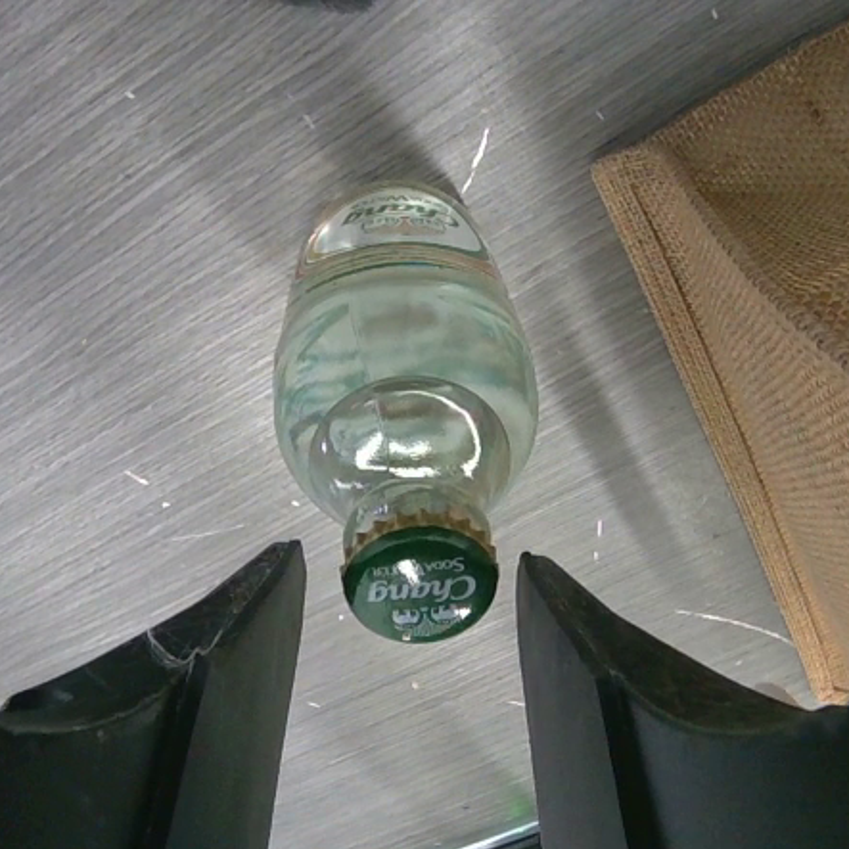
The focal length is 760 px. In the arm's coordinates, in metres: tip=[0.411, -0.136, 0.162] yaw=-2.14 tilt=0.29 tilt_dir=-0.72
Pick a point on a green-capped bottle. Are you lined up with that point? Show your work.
Green-capped bottle: at (403, 372)
Spot straight below the gripper: (406, 549)
Error right in the picture ≈ 0.000 m
Error up in the picture ≈ 0.027 m
Picture right, in the arm's axes = (cos(yaw), sin(yaw)) = (cos(-2.14), sin(-2.14)) = (-0.539, -0.842)
Picture up, in the arm's axes = (-sin(yaw), cos(yaw)) = (0.842, -0.539)
Move = error right × picture right + error up × picture up = 0.000 × (-0.539, -0.842) + 0.027 × (0.842, -0.539) = (0.023, -0.015) m
New position = tip + move = (0.411, -0.136) + (0.023, -0.015) = (0.434, -0.151) m
Length of the move = √(0.023² + (-0.015)²) = 0.027 m
Lined up (within 0.02 m)? 0.027 ≥ 0.02, so no
